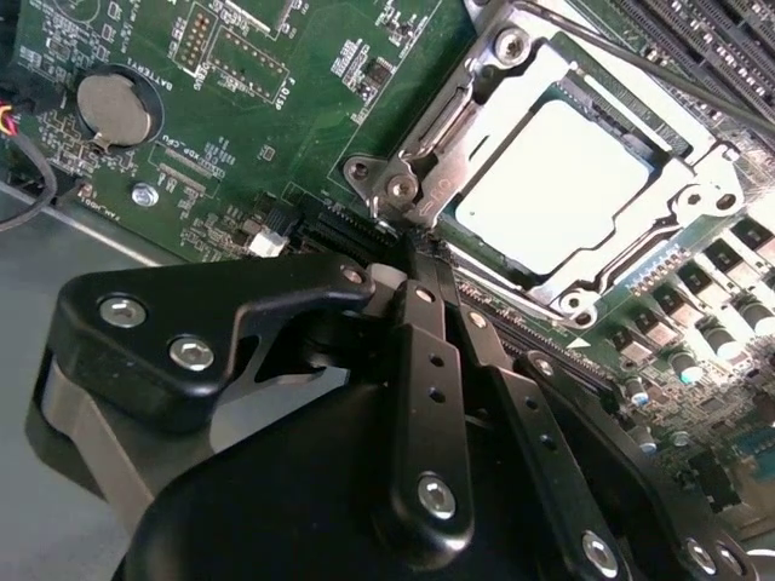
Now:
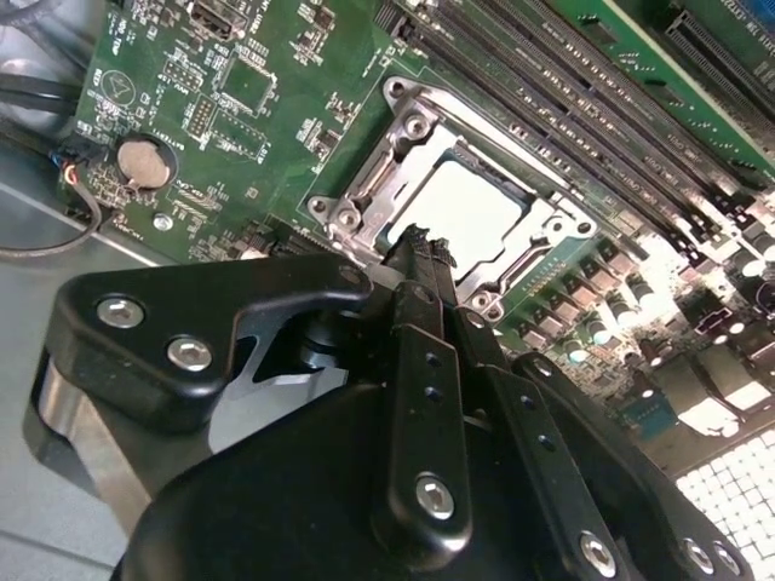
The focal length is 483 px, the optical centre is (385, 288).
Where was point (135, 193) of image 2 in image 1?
[103, 152]
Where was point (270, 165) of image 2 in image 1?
[293, 111]
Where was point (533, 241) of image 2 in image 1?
[656, 220]
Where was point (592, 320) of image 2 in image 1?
[713, 327]
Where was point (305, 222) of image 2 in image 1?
[339, 194]
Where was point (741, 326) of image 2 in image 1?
out of view
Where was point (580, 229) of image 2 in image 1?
[720, 203]
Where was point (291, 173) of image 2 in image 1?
[322, 124]
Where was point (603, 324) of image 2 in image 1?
[729, 334]
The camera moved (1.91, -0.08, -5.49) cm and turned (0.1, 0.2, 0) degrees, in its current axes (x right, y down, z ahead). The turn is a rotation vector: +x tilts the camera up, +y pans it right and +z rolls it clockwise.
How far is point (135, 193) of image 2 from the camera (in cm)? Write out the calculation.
Match in image 1: (103, 152)
Lens distortion: small
Corrected for the turn = (103, 152) rotated by (-0.1, -0.2, 0) degrees = (101, 153)
Parallax in y = 153 - 193 = -40 px
Pixels from centre = 153 - 288 = -135 px
Depth = (focal length * move down - pixels from centre * move ahead) / parallax = (483 * (-0.08) - (-135) * (-5.49)) / (-40) = (-38.64 - 741.15) / (-40) = -779.79 / (-40) = 19.5 cm
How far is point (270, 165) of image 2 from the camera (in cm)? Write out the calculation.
Match in image 1: (293, 111)
Lens distortion: small
Corrected for the turn = (293, 111) rotated by (-0.1, -0.2, 0) degrees = (291, 112)
Parallax in y = 112 - 165 = -53 px
Pixels from centre = 112 - 288 = -176 px
Depth = (focal length * move down - pixels from centre * move ahead) / parallax = (483 * (-0.08) - (-176) * (-5.49)) / (-53) = (-38.64 - 966.24) / (-53) = -1004.88 / (-53) = 19.0 cm
